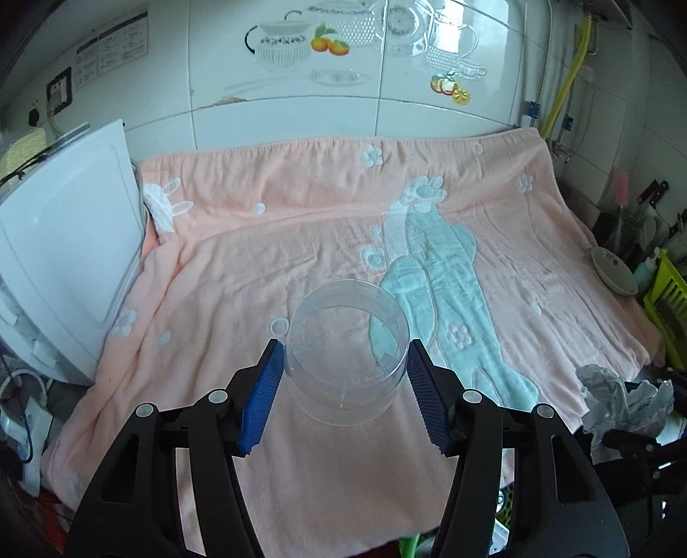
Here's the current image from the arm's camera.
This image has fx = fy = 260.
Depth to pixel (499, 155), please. Its depth is about 18 inches.
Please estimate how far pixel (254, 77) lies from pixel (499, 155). The distance is about 20 inches.
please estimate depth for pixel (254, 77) Somewhere near 12 inches.
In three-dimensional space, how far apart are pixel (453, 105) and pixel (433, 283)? That's roughly 14 inches.
